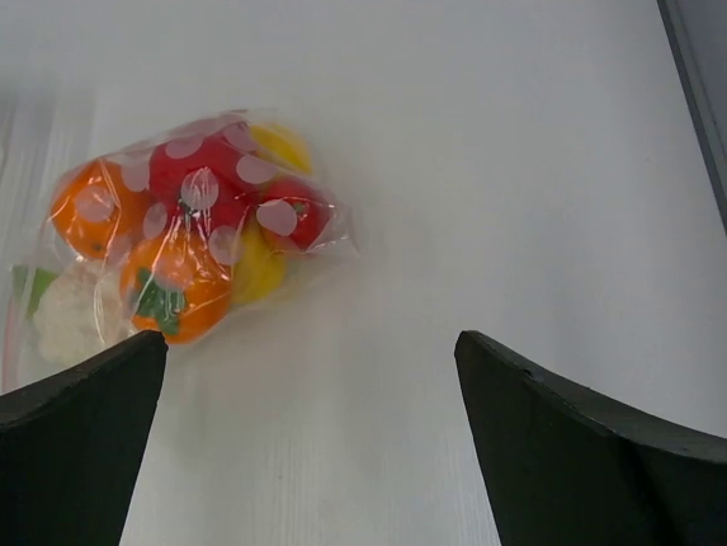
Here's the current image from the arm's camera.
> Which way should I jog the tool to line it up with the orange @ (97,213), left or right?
left
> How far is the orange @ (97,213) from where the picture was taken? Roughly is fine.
14 inches
